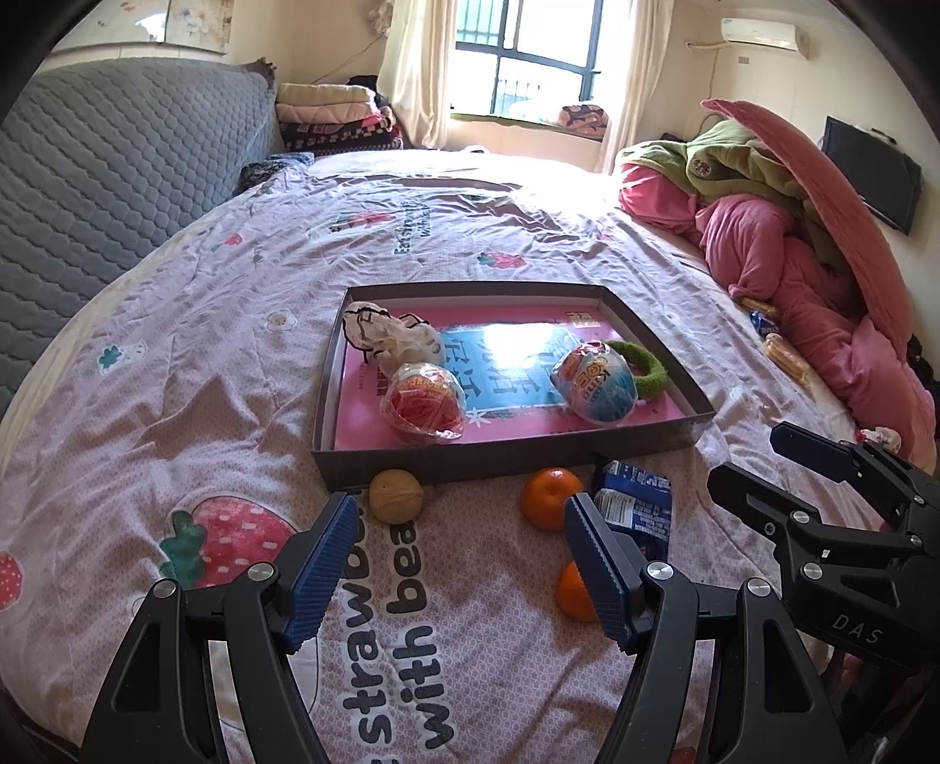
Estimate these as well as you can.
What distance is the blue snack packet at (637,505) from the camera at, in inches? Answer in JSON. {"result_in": 7.9}
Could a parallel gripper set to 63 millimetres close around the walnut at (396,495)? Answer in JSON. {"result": true}
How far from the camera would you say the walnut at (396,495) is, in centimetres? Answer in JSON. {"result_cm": 19.6}
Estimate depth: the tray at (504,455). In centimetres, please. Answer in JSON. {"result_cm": 22.3}
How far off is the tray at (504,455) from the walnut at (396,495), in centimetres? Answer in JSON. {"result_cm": 7.1}
